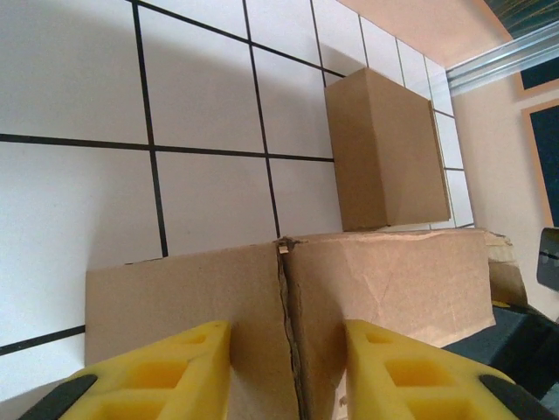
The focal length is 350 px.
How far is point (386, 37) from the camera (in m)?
0.487
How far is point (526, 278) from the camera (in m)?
0.606
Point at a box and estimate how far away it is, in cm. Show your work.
Position in the image: (390, 181)
Edge pixels: (376, 74), (396, 224)
Apparent size = √((396 − 376)² + (224 − 74)²) = 151 px
Actual size ≈ 14.8 cm
Distance = focal length × actual size / apparent size = 350 × 14.8 / 151 = 34.3 cm
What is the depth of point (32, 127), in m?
0.177
